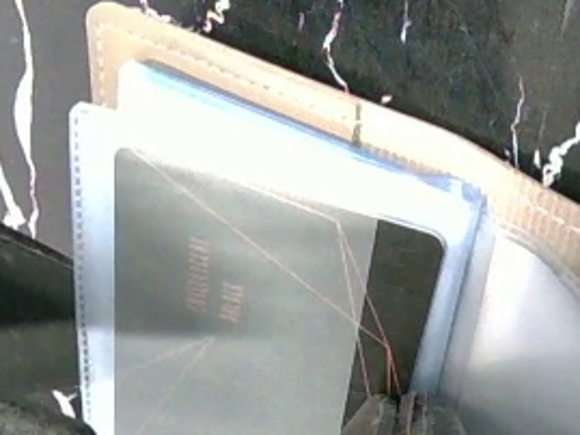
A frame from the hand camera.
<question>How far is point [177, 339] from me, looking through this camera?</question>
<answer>0.157 m</answer>
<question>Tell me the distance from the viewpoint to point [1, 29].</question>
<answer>0.208 m</answer>
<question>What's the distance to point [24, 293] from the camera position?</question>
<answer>0.162 m</answer>
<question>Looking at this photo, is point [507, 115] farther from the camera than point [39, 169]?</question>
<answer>No</answer>
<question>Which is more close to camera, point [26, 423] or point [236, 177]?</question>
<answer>Point [26, 423]</answer>
